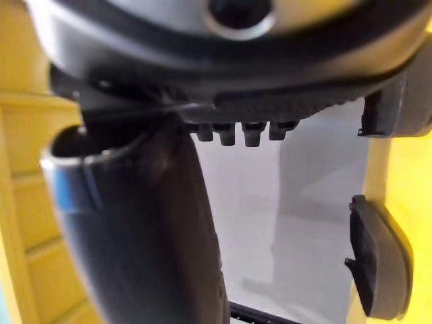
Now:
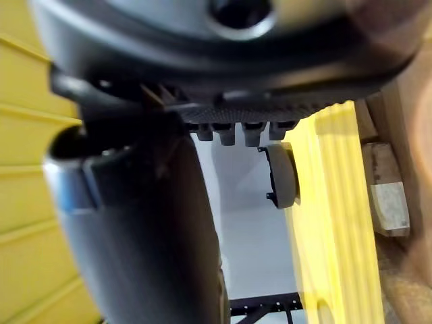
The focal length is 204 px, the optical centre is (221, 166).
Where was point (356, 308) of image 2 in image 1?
out of view
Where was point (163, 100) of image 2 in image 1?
on the gripper
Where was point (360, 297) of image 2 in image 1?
out of view
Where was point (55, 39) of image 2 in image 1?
on the gripper
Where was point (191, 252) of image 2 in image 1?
on the gripper
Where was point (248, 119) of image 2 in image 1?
on the gripper
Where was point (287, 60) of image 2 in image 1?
on the gripper
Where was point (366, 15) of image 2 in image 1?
on the gripper
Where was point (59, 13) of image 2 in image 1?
on the gripper
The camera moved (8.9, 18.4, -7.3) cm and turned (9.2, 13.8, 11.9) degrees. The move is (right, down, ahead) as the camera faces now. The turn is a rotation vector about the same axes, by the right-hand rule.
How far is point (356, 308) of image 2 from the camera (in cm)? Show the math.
Same point in image 1: out of view, so can't triangulate
Estimated depth ≈ 20.5 cm
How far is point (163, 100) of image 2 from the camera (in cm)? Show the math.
Same point in image 1: it moves with the camera, so can't triangulate
Estimated depth ≈ 6.3 cm
